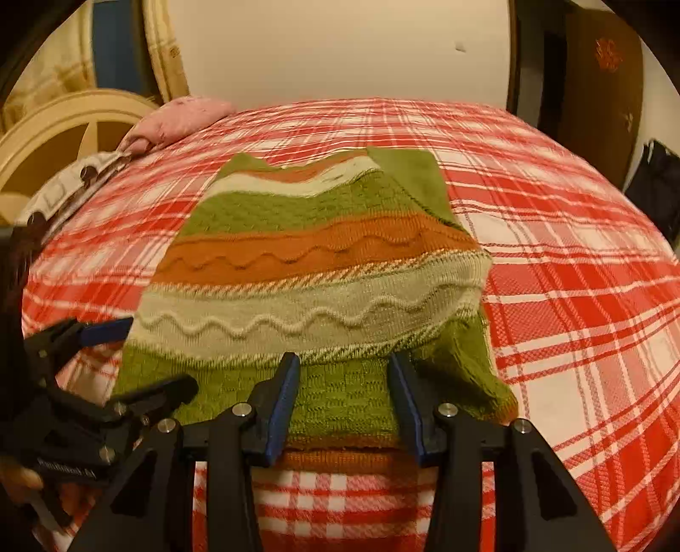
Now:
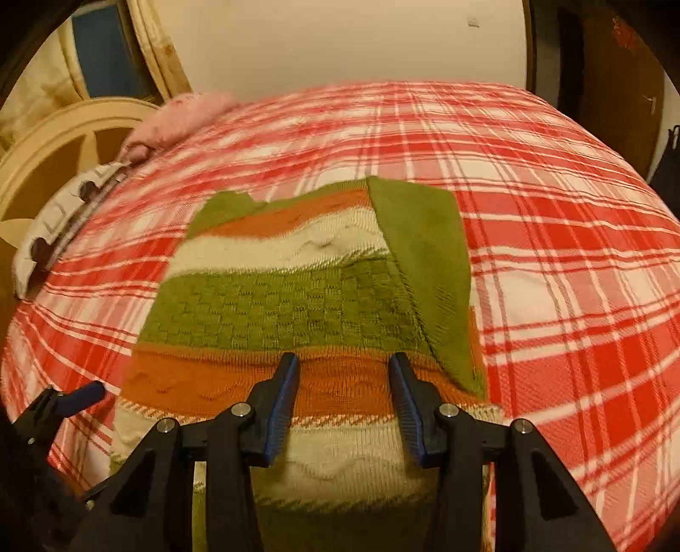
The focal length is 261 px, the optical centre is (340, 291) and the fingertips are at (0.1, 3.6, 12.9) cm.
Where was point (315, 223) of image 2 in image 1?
[330, 170]
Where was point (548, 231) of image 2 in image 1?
[507, 196]
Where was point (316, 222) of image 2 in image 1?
[331, 169]
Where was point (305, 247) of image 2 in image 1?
[323, 182]
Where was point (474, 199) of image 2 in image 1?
[448, 174]
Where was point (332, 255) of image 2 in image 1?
[346, 181]
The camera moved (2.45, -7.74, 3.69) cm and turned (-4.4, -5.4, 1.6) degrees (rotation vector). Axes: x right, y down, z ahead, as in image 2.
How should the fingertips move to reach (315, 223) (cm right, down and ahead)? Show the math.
In image 1: (330, 170)
Lens distortion: too large to triangulate
Estimated depth ≈ 15.9 cm
Right of the camera ≈ -1.6 cm
Down from the camera ≈ -4.3 cm
From the fingertips = (right, down, depth) − fingertips = (-1.6, -4.3, 15.9) − (0.1, 3.6, 12.9) = (-1.7, -7.9, 3.0) cm
Would the fingertips close on that exact spot? no
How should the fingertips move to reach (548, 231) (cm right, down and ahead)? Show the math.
In image 1: (507, 196)
Lens distortion: too large to triangulate
Estimated depth ≈ 17.2 cm
Right of the camera ≈ 18.4 cm
Down from the camera ≈ -5.4 cm
From the fingertips = (right, down, depth) − fingertips = (18.4, -5.4, 17.2) − (0.1, 3.6, 12.9) = (18.3, -9.0, 4.3) cm
Would the fingertips close on that exact spot? no
